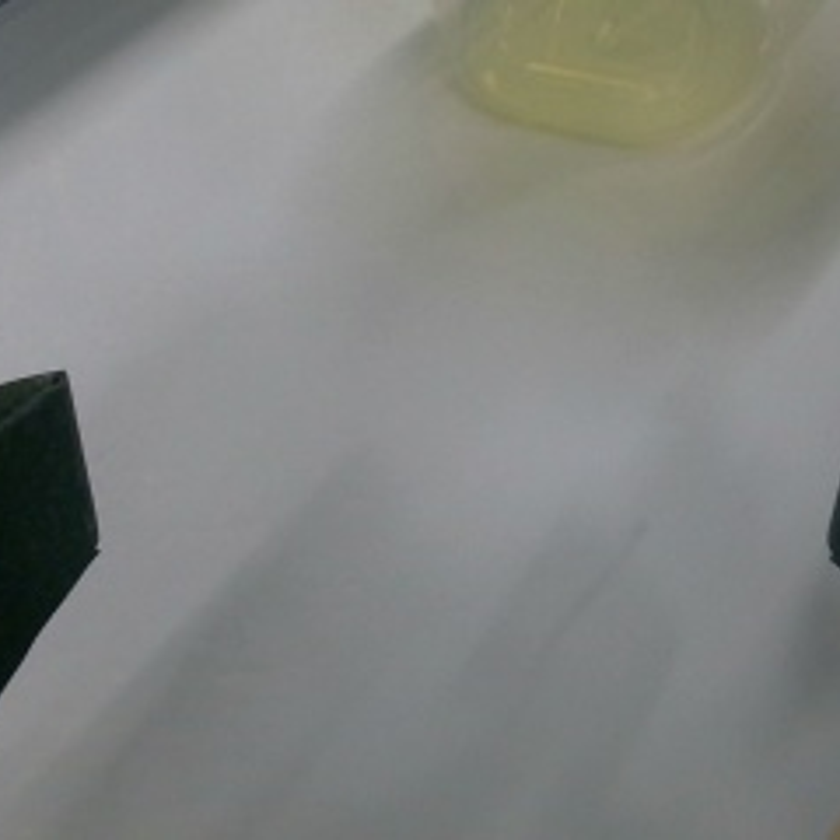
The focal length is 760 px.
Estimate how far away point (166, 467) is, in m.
0.134
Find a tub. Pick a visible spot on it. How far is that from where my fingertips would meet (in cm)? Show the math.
Where the fingertips would meet: at (477, 433), depth ≈ 11.2 cm
Tub: at (621, 61), depth ≈ 17.3 cm
Ahead = object depth - fingertip depth = 17.3 - 11.2 = 6.1 cm
Right of the fingertips ≈ 3.8 cm
Down from the fingertips ≈ -8.4 cm
Distance = √(ahead² + right² + down²) = √(6.1² + 3.8² + (-8.4)²) = 11.1 cm
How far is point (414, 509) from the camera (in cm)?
12.8
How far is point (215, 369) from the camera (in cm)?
14.3
